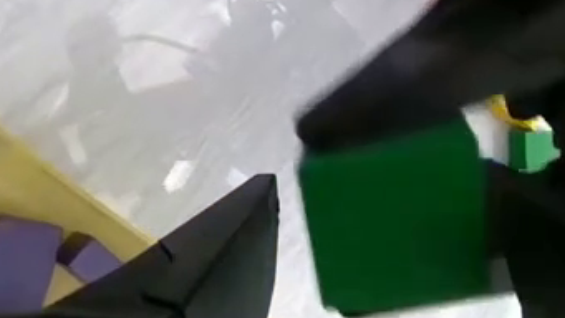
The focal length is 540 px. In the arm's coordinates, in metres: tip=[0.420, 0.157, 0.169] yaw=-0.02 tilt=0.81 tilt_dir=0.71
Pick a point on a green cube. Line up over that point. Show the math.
Green cube: at (393, 191)
Going straight down, the gripper lands at: (387, 208)
Gap right in the image: about -0.005 m
Gap up in the image: about 0.004 m
Image right, in the arm's axes = (cos(yaw), sin(yaw)) = (cos(-0.02), sin(-0.02)) = (1.000, -0.020)
Image up, in the arm's axes = (-sin(yaw), cos(yaw)) = (0.020, 1.000)
Move = gap right * image right + gap up * image up = -0.005 * (1.000, -0.020) + 0.004 * (0.020, 1.000) = (-0.005, 0.004) m
New position = tip + move = (0.420, 0.157) + (-0.005, 0.004) = (0.415, 0.161) m
Distance to move = sqrt((-0.005)^2 + 0.004^2) = 0.006 m
Lined up to begin with (within 0.02 m)? 0.006 < 0.02, so yes
